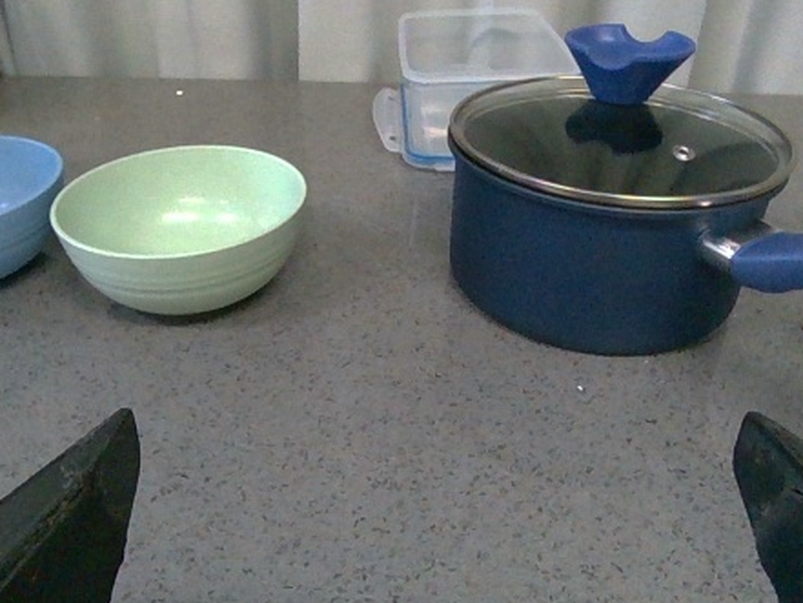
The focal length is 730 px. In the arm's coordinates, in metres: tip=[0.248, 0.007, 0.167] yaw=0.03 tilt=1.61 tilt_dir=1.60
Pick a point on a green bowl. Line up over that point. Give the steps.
Green bowl: pixel (177, 230)
Going straight down, the gripper lands: below the picture
Gap right in the picture ≈ -0.127 m
Gap up in the picture ≈ 0.325 m
Picture right, in the arm's axes = (cos(yaw), sin(yaw)) = (cos(0.03), sin(0.03)) = (1.000, 0.030)
Picture up, in the arm's axes = (-sin(yaw), cos(yaw)) = (-0.030, 1.000)
Move = gap right · picture right + gap up · picture up = -0.127 · (1.000, 0.030) + 0.325 · (-0.030, 1.000) = (-0.137, 0.321) m
New position = tip + move = (0.248, 0.007) + (-0.137, 0.321) = (0.111, 0.328) m
Length of the move = √((-0.137)² + 0.321²) = 0.349 m
Lined up before the move (within 0.02 m)? 0.349 ≥ 0.02, so no
